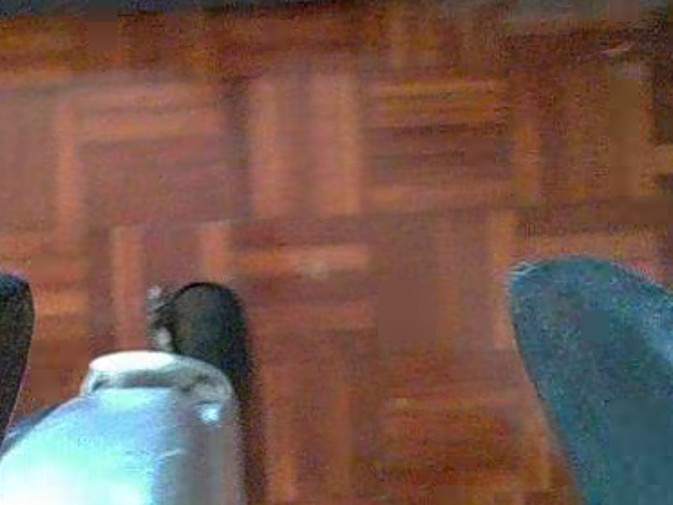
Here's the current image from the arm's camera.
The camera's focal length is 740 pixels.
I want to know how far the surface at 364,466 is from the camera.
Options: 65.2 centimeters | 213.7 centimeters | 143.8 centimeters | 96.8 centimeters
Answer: 65.2 centimeters
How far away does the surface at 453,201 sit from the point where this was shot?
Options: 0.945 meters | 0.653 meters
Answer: 0.653 meters
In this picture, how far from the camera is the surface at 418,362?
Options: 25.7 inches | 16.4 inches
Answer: 25.7 inches
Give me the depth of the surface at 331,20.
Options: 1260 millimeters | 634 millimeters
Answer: 634 millimeters
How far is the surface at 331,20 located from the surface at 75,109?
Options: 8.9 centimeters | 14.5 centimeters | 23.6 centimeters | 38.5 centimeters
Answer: 23.6 centimeters
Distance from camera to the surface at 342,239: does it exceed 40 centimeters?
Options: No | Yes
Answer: Yes
